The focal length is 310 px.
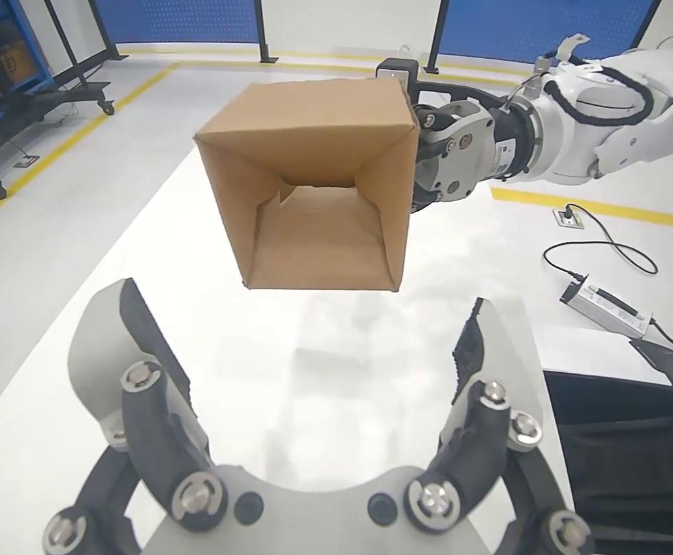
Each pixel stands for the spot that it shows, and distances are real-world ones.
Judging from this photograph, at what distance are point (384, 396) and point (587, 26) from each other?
3.338m

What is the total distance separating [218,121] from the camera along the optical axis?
0.121 m

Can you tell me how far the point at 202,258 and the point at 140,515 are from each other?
0.308m

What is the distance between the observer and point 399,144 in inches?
4.52

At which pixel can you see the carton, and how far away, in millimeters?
[305, 184], 166 millimeters

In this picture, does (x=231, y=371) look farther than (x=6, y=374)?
No

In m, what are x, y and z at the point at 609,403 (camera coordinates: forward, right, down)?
(0.620, 0.556, 0.254)

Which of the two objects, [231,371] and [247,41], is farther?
[247,41]

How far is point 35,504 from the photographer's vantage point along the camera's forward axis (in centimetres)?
23.3

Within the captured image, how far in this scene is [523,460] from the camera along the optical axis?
0.078 metres

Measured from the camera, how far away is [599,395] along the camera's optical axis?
622 millimetres

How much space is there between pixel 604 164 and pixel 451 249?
229 mm

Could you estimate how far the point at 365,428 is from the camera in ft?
1.021

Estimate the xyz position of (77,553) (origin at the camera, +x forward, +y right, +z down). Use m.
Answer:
(0.053, -0.053, 0.056)

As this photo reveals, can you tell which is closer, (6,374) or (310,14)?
(6,374)

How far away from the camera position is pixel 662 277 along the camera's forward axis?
4.246 feet

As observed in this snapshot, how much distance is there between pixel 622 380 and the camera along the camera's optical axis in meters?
0.612

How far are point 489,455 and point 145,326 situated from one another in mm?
99
